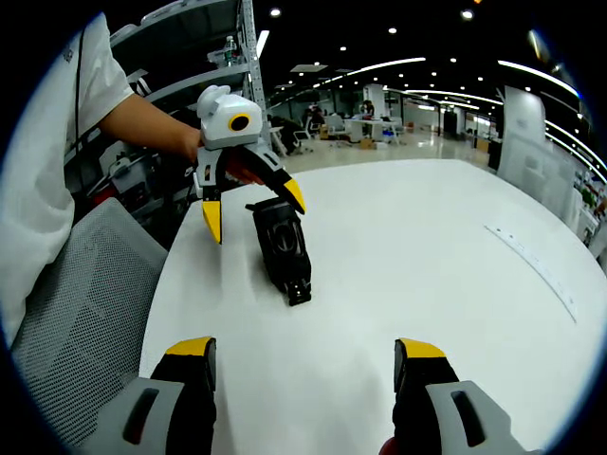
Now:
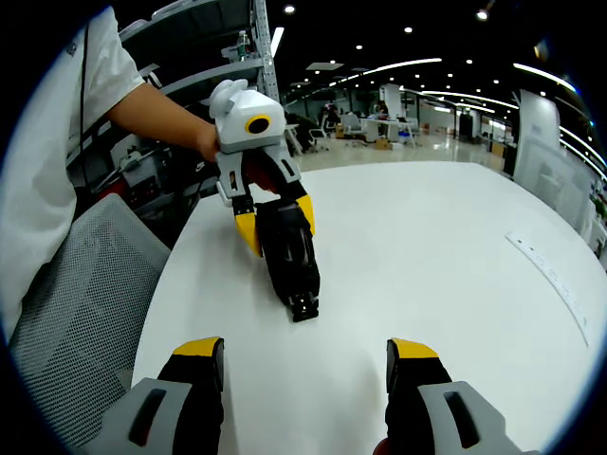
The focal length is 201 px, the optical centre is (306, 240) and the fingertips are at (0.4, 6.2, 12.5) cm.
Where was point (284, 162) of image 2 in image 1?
[266, 155]
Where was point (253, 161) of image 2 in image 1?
[236, 157]
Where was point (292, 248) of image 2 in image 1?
[287, 240]
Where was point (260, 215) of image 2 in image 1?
[256, 214]
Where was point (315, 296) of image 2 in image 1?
[307, 282]
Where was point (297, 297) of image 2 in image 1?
[291, 283]
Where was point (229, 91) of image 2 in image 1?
[215, 94]
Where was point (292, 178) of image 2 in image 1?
[276, 167]
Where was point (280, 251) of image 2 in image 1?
[275, 242]
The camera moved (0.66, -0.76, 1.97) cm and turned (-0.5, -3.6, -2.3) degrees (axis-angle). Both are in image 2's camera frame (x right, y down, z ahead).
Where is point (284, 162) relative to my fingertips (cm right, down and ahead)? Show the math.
In image 1: (266, 155)
Lens distortion: small
Corrected for the turn = (266, 155) rotated by (0.5, 3.6, 2.3) degrees = (282, 153)
Disparity in y = 153 - 162 = -9 px, too small to triangulate
Depth ≈ 23.9 cm
Right of the camera ≈ -2.8 cm
Down from the camera ≈ -9.9 cm
Offset = (right, down, depth) - fingertips = (-2.8, -9.9, 23.9) - (0.4, 6.2, 12.5) = (-3.2, -16.1, 11.4) cm
Between the fingers? no
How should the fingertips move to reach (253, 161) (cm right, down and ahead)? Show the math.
In image 1: (236, 157)
Lens distortion: small
Corrected for the turn = (236, 157) rotated by (0.5, 3.6, 2.3) degrees = (253, 154)
Disparity in y = 154 - 161 = -7 px, too small to triangulate
Depth ≈ 24.8 cm
Right of the camera ≈ -7.1 cm
Down from the camera ≈ -10.6 cm
Offset = (right, down, depth) - fingertips = (-7.1, -10.6, 24.8) - (0.4, 6.2, 12.5) = (-7.5, -16.8, 12.3) cm
Between the fingers? no
